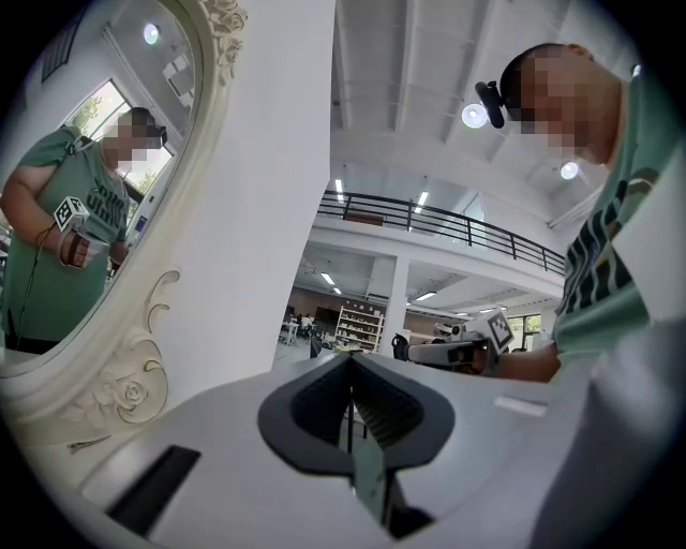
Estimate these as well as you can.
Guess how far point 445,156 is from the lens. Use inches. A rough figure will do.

about 127 inches

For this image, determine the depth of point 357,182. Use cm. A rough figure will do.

about 465 centimeters

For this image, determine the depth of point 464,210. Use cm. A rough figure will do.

about 400 centimeters

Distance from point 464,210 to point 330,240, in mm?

about 4191 millimeters

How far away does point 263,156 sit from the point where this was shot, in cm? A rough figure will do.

about 36 centimeters

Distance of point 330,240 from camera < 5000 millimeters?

yes

